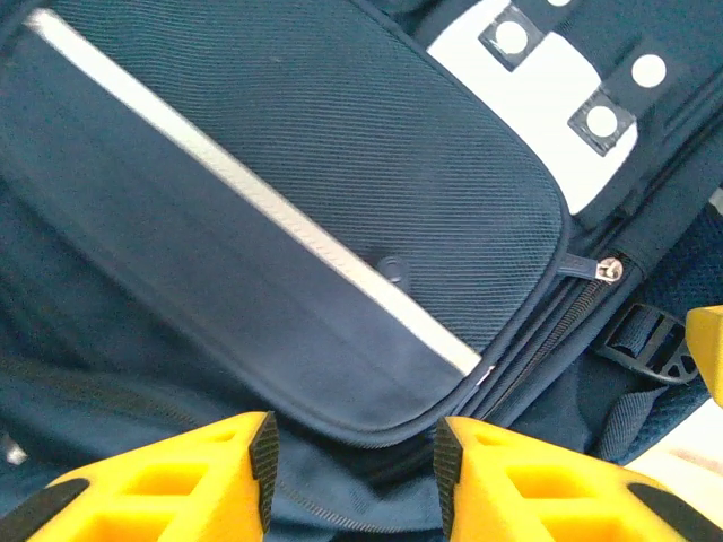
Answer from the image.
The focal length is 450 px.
As far as I can tell, the point at (x=96, y=475) is 2.5 inches from the camera.
The point at (x=303, y=167) sits 7.2 inches from the camera.
Of the two, the point at (x=186, y=27) and the point at (x=442, y=427), the farther is the point at (x=186, y=27).
Between the point at (x=96, y=475) and the point at (x=186, y=27), the distance is 7.3 inches.
From where the picture was taken, the point at (x=363, y=417) is about 6.8 inches away.
The point at (x=241, y=263) appears at a camera distance of 6.9 inches.
Straight-line distance, the point at (x=241, y=263) to the point at (x=363, y=417): 3.0 inches.
